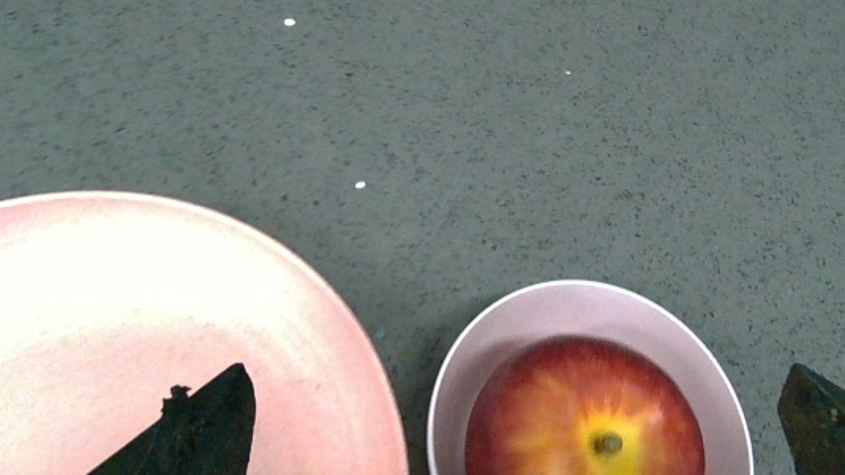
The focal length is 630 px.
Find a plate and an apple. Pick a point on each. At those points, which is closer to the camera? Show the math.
Plate: at (93, 302), depth ≈ 24.0 cm
Apple: at (585, 460), depth ≈ 19.3 cm
Comparison: 19.3 < 24.0
Answer: apple
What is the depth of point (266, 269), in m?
0.245
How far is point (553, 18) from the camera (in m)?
0.388
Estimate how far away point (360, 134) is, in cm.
31.6
